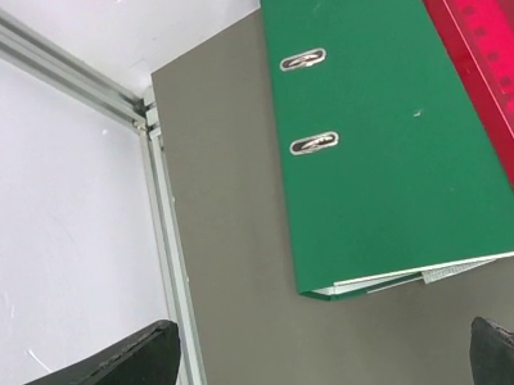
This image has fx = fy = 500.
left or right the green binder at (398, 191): Right
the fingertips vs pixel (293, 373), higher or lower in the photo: Higher
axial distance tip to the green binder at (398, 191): 20.7 cm
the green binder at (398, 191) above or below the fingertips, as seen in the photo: Above
